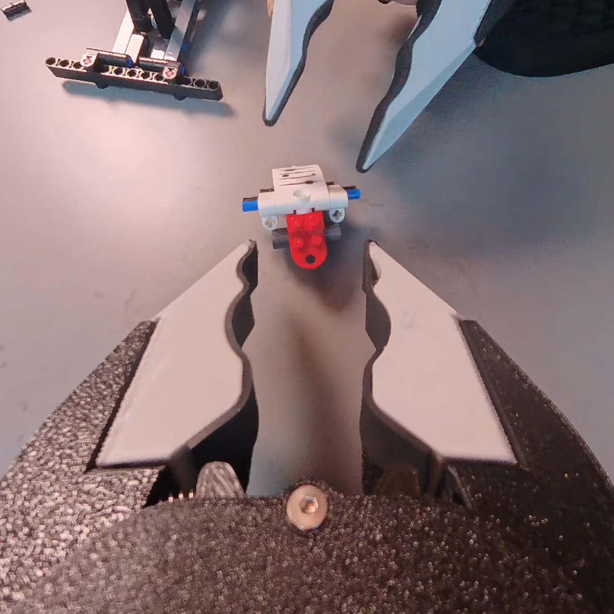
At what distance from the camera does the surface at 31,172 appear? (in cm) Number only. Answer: 19.1
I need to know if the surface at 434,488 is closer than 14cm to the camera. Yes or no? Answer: Yes
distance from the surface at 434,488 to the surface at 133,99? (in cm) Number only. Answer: 24.7
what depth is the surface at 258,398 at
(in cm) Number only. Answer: 15.7
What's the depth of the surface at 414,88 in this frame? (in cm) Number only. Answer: 13.5
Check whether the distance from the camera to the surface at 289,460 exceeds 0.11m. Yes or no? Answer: Yes
